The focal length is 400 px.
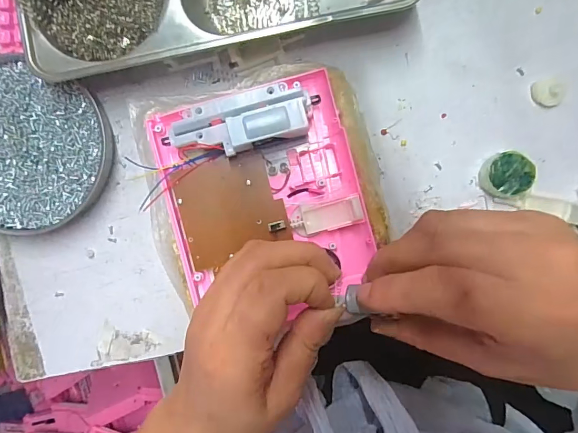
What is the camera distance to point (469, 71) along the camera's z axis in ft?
1.025

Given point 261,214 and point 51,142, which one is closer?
point 261,214

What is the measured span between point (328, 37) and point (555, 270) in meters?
0.235

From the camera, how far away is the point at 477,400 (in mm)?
362

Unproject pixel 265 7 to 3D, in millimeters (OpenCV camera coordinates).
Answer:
(-18, -160, 306)

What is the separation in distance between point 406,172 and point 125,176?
0.225 meters

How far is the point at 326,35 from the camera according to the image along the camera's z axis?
1.025 feet

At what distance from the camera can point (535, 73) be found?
31.1 cm

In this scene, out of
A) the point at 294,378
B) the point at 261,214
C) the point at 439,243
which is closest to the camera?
the point at 439,243

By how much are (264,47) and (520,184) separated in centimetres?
21.7

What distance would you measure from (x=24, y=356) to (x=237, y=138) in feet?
0.876

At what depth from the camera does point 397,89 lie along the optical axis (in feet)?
1.037

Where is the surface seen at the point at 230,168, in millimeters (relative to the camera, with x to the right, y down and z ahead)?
(-42, -34, 282)

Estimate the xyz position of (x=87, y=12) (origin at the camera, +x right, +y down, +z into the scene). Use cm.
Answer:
(-14.2, -14.4, 27.6)

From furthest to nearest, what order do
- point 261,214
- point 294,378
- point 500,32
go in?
point 500,32
point 261,214
point 294,378

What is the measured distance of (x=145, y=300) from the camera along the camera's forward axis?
0.330 meters

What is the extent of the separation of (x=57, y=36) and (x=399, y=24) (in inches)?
9.99

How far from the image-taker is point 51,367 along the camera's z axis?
0.330 meters

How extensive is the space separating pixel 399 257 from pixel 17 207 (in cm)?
29.6

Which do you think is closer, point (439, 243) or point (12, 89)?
point (439, 243)

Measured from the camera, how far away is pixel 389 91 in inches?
12.46

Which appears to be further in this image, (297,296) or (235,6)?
(235,6)

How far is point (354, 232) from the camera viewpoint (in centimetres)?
28.9
